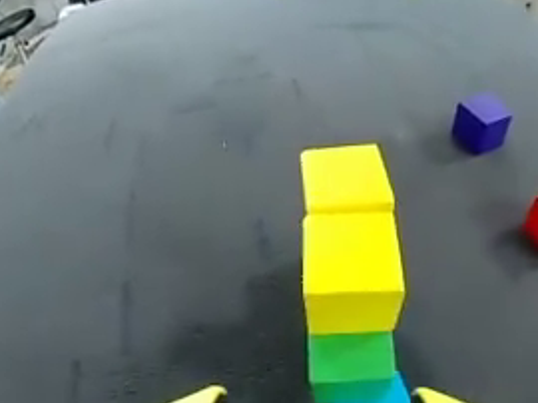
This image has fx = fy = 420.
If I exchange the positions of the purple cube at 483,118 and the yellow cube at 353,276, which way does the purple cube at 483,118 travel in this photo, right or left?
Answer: left
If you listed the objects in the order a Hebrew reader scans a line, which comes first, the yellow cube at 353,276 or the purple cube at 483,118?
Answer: the purple cube
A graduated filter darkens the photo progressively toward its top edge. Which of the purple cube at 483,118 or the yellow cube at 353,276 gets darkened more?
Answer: the purple cube
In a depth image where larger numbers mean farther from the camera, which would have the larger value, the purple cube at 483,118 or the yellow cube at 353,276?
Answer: the purple cube
